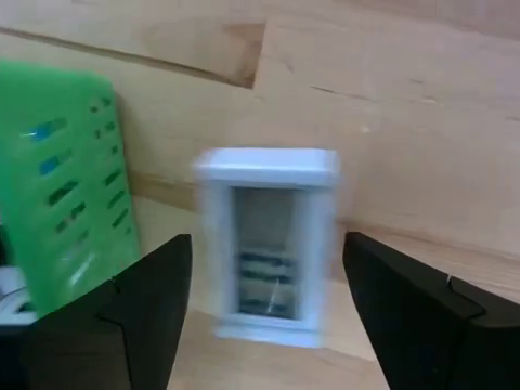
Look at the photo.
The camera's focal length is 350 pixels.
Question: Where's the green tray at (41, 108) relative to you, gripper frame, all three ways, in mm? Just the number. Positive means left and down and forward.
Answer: (+52, -47, -21)

